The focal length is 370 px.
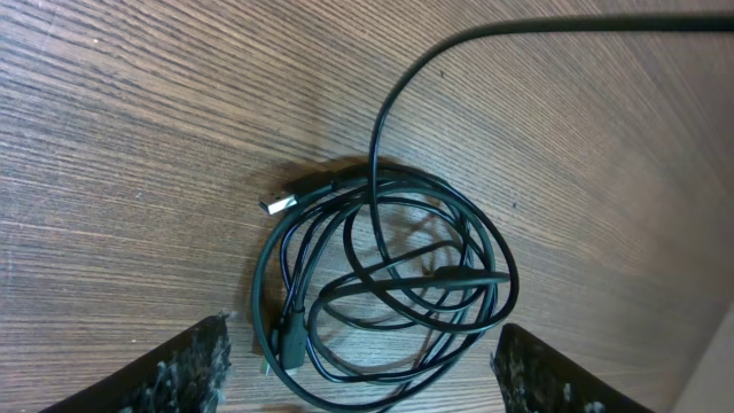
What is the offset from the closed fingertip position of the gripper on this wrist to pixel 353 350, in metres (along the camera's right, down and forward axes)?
(-0.007, 0.050, 0.121)

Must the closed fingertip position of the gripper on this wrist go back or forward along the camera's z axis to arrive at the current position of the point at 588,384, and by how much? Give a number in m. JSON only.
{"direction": "back", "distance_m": 0.033}

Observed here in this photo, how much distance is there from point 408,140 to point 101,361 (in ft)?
0.545

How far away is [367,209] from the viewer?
191mm

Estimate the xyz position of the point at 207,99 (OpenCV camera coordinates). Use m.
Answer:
(-0.060, -0.041, 0.139)

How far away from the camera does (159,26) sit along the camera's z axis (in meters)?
0.125

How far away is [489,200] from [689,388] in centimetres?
72.0

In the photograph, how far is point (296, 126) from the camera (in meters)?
0.159

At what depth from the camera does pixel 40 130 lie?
11.8 centimetres

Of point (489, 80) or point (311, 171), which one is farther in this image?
point (489, 80)

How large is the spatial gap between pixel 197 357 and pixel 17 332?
3.99 inches

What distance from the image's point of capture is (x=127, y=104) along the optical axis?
0.417 feet

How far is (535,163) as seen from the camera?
248 millimetres

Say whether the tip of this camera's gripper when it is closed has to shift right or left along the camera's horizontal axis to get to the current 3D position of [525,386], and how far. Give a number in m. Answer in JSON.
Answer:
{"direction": "right", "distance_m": 0.035}

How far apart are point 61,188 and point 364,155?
118 millimetres

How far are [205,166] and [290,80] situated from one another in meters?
0.049

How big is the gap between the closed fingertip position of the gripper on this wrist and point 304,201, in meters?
0.086

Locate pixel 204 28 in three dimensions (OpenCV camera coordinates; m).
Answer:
(-0.058, -0.064, 0.132)

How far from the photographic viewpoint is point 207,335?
8.5 centimetres

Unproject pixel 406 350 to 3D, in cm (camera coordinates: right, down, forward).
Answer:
(2.5, 9.3, 24.0)

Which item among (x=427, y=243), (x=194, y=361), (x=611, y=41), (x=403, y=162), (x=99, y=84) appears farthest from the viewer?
(x=611, y=41)

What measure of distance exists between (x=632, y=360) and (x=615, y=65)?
39.5cm

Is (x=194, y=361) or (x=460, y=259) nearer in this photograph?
(x=194, y=361)

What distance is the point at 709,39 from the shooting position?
315 millimetres

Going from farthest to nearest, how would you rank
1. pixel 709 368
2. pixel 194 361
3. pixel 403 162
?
pixel 709 368, pixel 403 162, pixel 194 361

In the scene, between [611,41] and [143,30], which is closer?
[143,30]

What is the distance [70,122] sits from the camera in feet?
0.396
